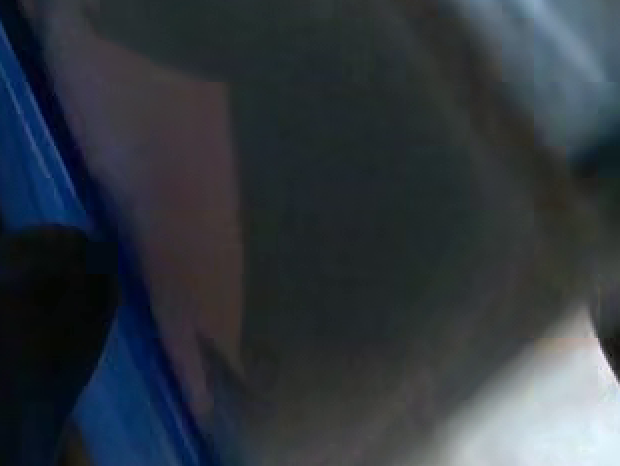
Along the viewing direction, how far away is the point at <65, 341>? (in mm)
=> I'd say 82 mm.
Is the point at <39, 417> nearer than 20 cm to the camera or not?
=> yes
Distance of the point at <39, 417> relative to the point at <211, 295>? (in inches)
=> It's about 1.1 in.
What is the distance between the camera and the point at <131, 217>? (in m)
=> The point at <131, 217> sits about 0.103 m away.
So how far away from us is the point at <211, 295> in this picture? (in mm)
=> Approximately 101 mm.
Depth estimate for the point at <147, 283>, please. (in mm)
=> About 101 mm.
